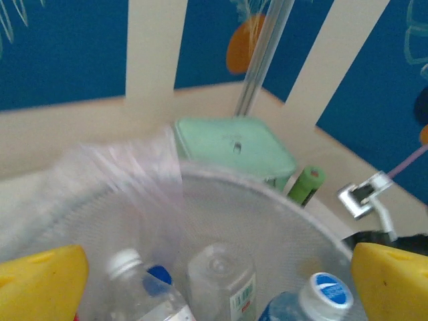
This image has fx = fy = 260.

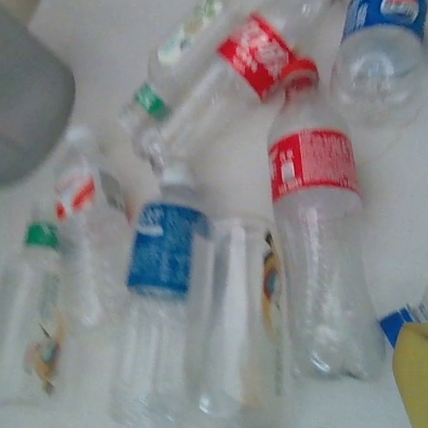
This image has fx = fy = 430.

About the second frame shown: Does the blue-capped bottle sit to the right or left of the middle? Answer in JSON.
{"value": "right"}
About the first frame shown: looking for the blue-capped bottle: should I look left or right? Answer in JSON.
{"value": "right"}
